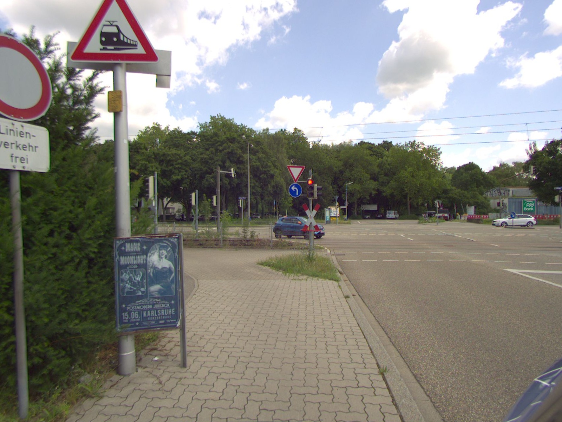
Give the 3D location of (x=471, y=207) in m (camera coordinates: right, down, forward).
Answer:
(37.92, -0.68, 71.27)

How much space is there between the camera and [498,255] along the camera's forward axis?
13278 millimetres

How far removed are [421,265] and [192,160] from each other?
1995 inches

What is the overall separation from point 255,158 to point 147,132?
111 ft

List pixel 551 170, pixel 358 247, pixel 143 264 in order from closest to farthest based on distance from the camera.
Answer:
pixel 143 264 → pixel 358 247 → pixel 551 170

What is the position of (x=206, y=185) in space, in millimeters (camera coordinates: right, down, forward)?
(-10875, -3568, 50099)

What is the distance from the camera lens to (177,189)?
6529cm

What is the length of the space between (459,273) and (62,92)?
9066 mm

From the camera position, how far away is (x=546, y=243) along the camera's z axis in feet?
60.7

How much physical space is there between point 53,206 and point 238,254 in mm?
11452

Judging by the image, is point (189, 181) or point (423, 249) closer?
point (423, 249)

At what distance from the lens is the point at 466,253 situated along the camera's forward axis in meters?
13.7

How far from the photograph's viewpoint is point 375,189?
265ft

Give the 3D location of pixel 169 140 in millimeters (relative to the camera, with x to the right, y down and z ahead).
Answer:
(-19201, -11734, 59114)

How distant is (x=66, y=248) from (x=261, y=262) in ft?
27.6

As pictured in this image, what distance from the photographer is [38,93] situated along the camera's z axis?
2.64 metres

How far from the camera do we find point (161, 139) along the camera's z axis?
2820 inches

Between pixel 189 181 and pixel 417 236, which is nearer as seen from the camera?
pixel 417 236

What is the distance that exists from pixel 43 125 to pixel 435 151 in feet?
283

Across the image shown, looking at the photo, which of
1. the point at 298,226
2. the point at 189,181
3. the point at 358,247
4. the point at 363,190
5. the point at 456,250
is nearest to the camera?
the point at 456,250

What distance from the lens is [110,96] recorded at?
3270 millimetres

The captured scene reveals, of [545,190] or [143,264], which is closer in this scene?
[143,264]

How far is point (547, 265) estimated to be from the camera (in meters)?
10.5
